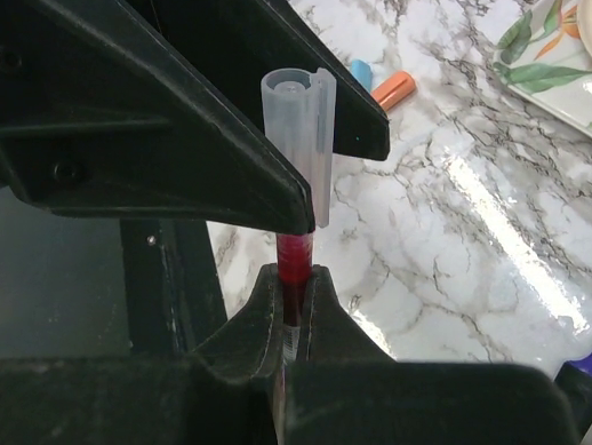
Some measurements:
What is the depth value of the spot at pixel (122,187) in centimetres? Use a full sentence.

The photo places the spot at pixel (122,187) at a depth of 12.2 cm.

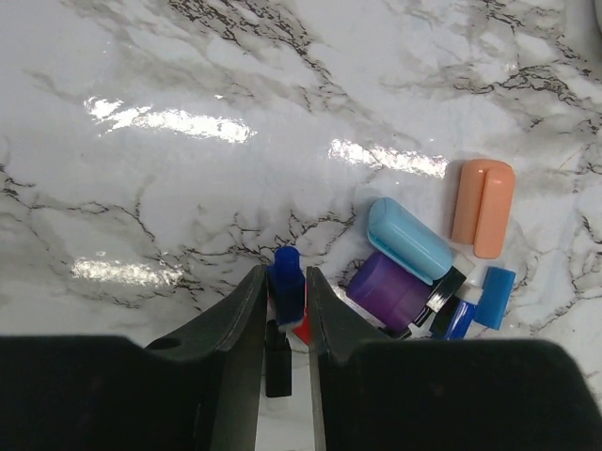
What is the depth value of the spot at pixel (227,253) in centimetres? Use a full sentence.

The photo places the spot at pixel (227,253) at a depth of 16.4 cm.

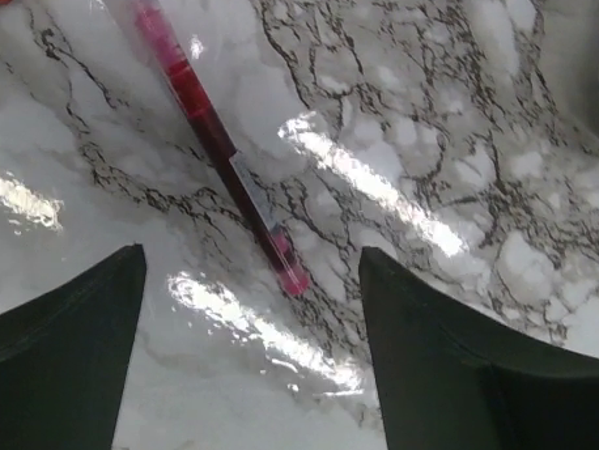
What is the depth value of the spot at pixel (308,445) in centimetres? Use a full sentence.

The photo places the spot at pixel (308,445) at a depth of 22.8 cm.

